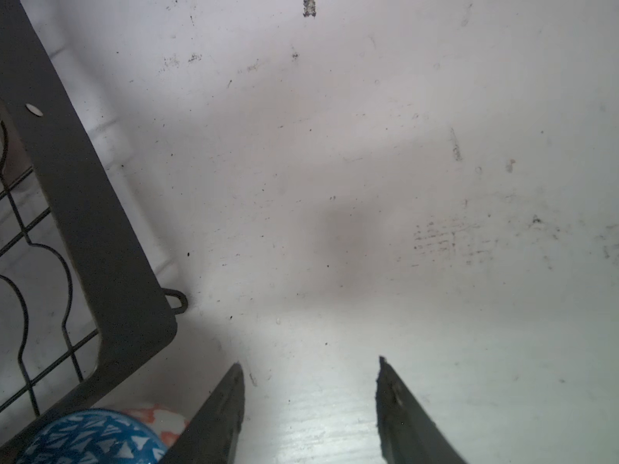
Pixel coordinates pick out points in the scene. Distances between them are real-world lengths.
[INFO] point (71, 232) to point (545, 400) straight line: 260 millimetres
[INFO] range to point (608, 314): 142 millimetres
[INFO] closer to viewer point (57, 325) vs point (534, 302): Point (534, 302)
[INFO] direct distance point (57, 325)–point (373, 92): 281 millimetres
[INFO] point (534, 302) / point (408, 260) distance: 72 millimetres
